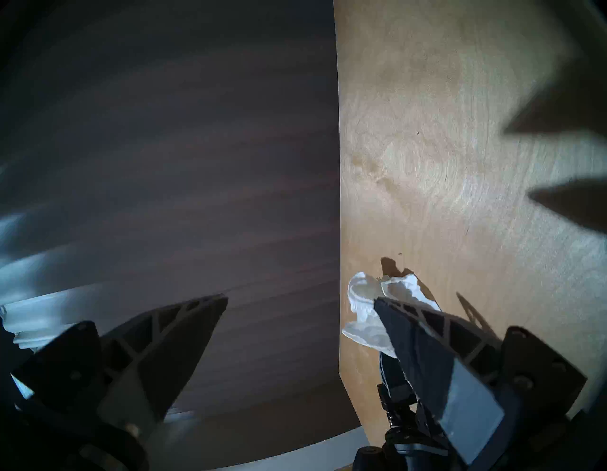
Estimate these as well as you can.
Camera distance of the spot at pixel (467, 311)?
209 millimetres

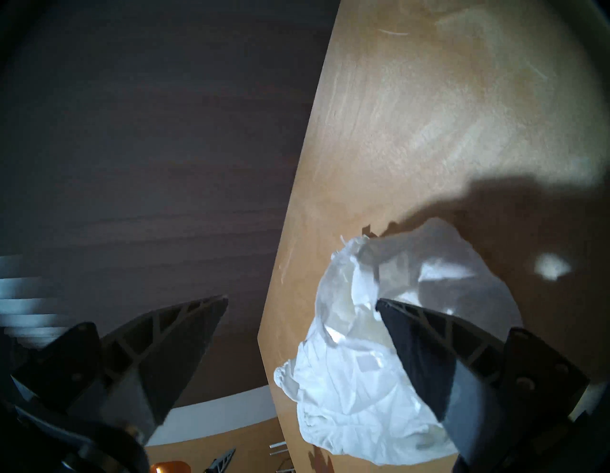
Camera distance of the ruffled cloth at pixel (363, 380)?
181 millimetres

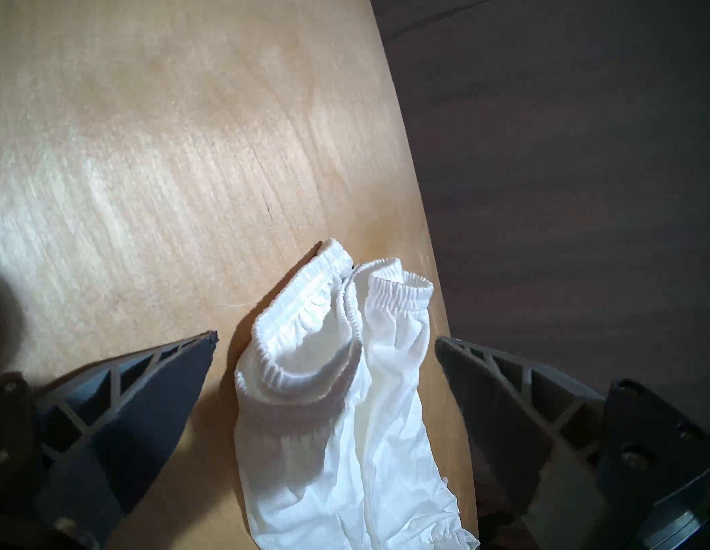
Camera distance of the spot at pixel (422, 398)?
303 millimetres

